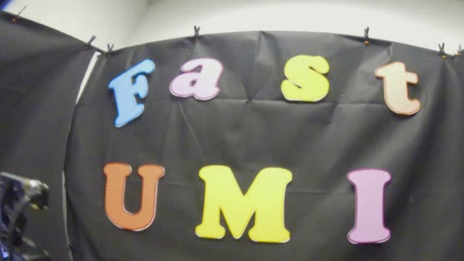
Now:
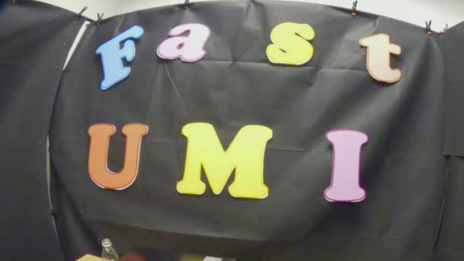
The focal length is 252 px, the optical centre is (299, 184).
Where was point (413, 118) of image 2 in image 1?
[435, 150]
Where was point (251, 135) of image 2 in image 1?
[270, 178]
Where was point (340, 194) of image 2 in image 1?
[364, 235]
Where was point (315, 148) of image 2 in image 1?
[337, 190]
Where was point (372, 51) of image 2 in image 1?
[389, 82]
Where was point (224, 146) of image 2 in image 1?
[243, 190]
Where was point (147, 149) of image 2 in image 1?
[164, 191]
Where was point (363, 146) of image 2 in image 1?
[387, 184]
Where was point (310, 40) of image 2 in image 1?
[325, 74]
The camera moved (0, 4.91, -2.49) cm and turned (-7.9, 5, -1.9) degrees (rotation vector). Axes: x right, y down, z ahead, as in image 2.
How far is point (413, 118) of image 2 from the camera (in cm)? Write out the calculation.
In image 1: (435, 150)
Lens distortion: too large to triangulate
Depth by eye ≈ 93.7 cm
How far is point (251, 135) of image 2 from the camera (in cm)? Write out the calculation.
In image 1: (270, 178)
Lens distortion: too large to triangulate
Depth by eye ≈ 90.2 cm
